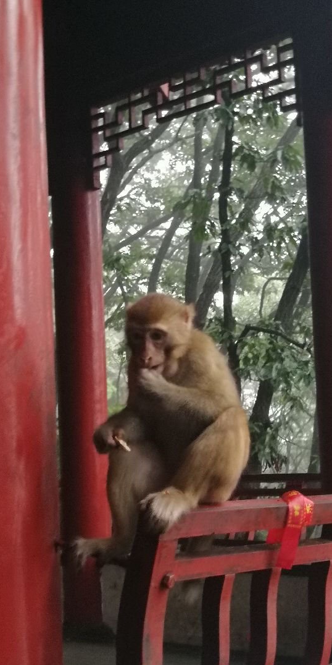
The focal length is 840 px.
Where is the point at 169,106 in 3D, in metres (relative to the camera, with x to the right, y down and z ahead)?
(0.02, -1.43, 5.45)

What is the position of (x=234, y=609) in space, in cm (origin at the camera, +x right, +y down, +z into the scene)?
(38, 153, 461)

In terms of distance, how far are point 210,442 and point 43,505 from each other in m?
0.67

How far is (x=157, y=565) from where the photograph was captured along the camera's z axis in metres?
2.25

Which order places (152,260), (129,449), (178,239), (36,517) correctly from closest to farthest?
(36,517) → (129,449) → (152,260) → (178,239)

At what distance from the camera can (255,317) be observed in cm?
1847

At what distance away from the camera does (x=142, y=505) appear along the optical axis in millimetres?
2384

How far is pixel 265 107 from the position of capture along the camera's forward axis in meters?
7.10

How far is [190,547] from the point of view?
3.39m

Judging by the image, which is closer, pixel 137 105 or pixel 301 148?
pixel 137 105

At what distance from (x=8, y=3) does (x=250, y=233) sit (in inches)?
229

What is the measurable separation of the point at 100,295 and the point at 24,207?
123 inches

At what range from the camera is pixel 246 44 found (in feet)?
15.9

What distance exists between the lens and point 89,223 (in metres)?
5.56

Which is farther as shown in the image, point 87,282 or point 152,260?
point 152,260

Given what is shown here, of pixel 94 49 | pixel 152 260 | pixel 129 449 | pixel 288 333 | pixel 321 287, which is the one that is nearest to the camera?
pixel 129 449

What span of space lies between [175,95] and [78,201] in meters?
6.73

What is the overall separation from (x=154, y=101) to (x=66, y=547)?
3.52 m

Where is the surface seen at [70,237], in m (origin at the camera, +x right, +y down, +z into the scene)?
(-0.63, -0.62, 5.55)

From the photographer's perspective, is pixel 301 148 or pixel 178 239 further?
pixel 178 239

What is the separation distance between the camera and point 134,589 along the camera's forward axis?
2282mm

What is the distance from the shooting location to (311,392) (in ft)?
62.8

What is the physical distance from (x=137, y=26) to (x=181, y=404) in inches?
118
